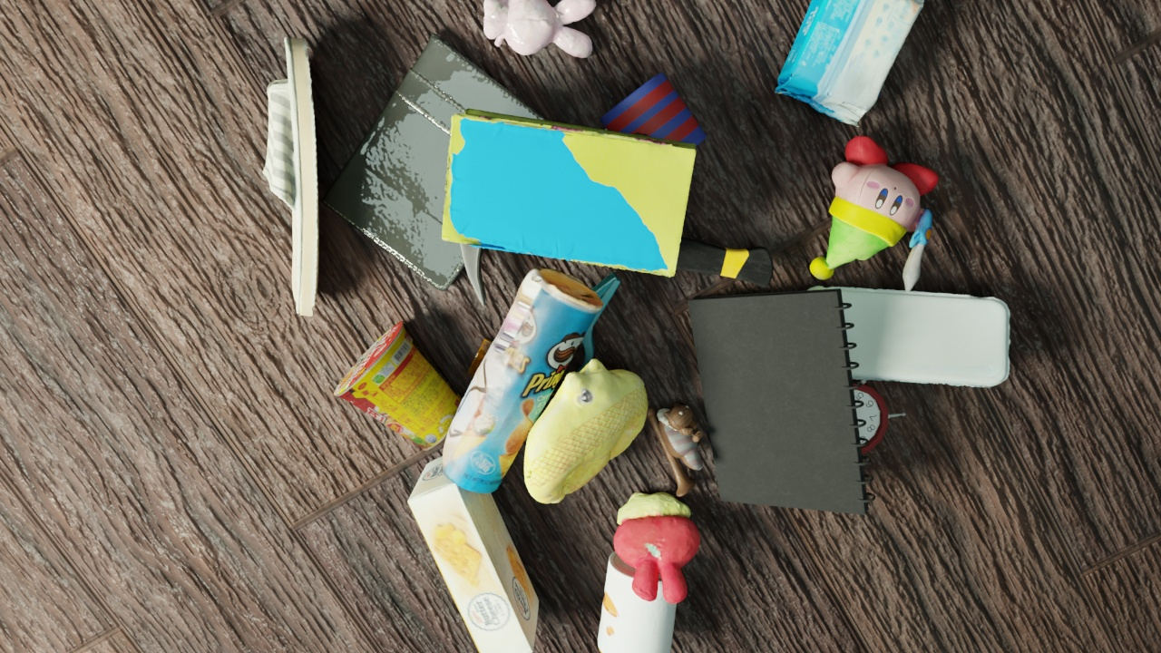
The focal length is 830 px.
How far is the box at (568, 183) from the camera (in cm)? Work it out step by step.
Opposite edges: (445, 175), (685, 213)
Physical size ≈ 22.3 cm
Apparent size = sqrt((685 - 445)^2 + (213 - 175)^2) = 243 px
Distance = focal length * physical size / apparent size = 830 * 22.3 / 243 = 76.2 cm
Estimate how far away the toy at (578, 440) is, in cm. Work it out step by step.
Opposite edges: (625, 369), (536, 502)
Physical size ≈ 16.2 cm
Apparent size = sqrt((625 - 536)^2 + (502 - 369)^2) = 160 px
Distance = focal length * physical size / apparent size = 830 * 16.2 / 160 = 84.0 cm
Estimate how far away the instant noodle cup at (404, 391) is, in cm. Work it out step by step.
Opposite edges: (362, 354), (448, 428)
Physical size ≈ 11.9 cm
Apparent size = sqrt((448 - 362)^2 + (428 - 354)^2) = 113 px
Distance = focal length * physical size / apparent size = 830 * 11.9 / 113 = 87.4 cm
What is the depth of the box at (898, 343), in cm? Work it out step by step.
Opposite edges: (809, 289), (1004, 302)
Physical size ≈ 19.9 cm
Apparent size = sqrt((1004 - 809)^2 + (302 - 289)^2) = 195 px
Distance = focal length * physical size / apparent size = 830 * 19.9 / 195 = 84.7 cm
